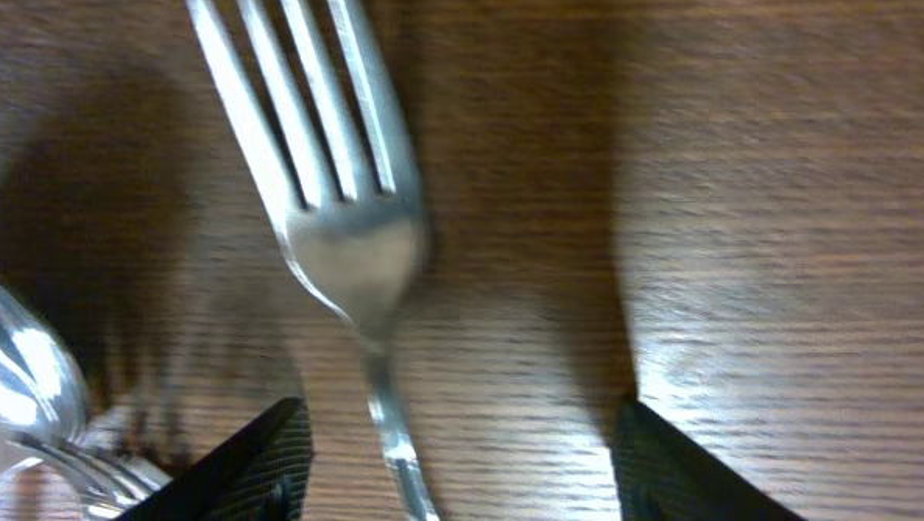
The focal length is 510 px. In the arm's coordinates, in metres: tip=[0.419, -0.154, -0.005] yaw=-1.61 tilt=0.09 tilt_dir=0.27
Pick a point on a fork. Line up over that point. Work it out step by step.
Fork: pixel (343, 233)
Spot straight below the gripper: (454, 413)
Offset right in the picture ≈ -0.019 m
Offset up in the picture ≈ 0.036 m
Picture right, in the arm's axes = (cos(yaw), sin(yaw)) = (cos(-1.61), sin(-1.61)) = (-0.039, -0.999)
Picture up, in the arm's axes = (-sin(yaw), cos(yaw)) = (0.999, -0.039)
Move = offset right × picture right + offset up × picture up = -0.019 × (-0.039, -0.999) + 0.036 × (0.999, -0.039) = (0.037, 0.018) m
New position = tip + move = (0.419, -0.154) + (0.037, 0.018) = (0.456, -0.136) m
Length of the move = √(0.037² + 0.018²) = 0.041 m
Already lined up (within 0.02 m)? 0.041 ≥ 0.02, so no
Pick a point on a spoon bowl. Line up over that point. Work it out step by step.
Spoon bowl: pixel (8, 381)
Spot straight below the gripper: (454, 413)
Offset right in the picture ≈ -0.078 m
Offset up in the picture ≈ 0.011 m
Picture right, in the arm's axes = (cos(yaw), sin(yaw)) = (cos(-1.61), sin(-1.61)) = (-0.039, -0.999)
Picture up, in the arm's axes = (-sin(yaw), cos(yaw)) = (0.999, -0.039)
Move = offset right × picture right + offset up × picture up = -0.078 × (-0.039, -0.999) + 0.011 × (0.999, -0.039) = (0.014, 0.077) m
New position = tip + move = (0.419, -0.154) + (0.014, 0.077) = (0.433, -0.077) m
Length of the move = √(0.014² + 0.077²) = 0.078 m
Already lined up (within 0.02 m)? 0.078 ≥ 0.02, so no
